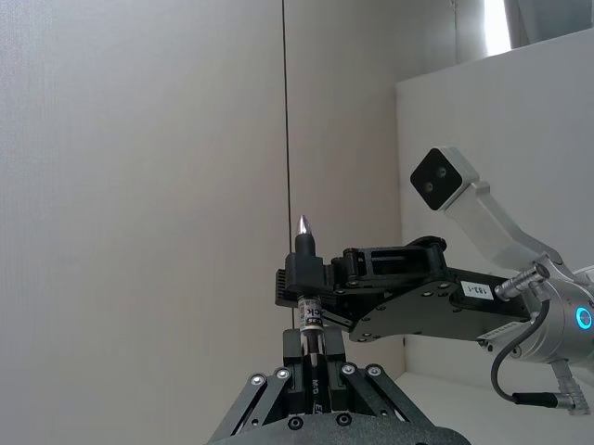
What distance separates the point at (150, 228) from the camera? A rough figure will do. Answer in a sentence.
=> The camera is separated from the point at (150, 228) by 39 cm.
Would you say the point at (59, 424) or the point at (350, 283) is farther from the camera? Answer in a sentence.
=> When the point at (59, 424) and the point at (350, 283) are compared by camera distance, the farther is the point at (59, 424).
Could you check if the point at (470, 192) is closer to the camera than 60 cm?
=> Yep
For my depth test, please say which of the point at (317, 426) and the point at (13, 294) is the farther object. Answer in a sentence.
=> Given the point at (317, 426) and the point at (13, 294), the farther one from the lens is the point at (13, 294).
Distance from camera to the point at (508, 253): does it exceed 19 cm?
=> Yep
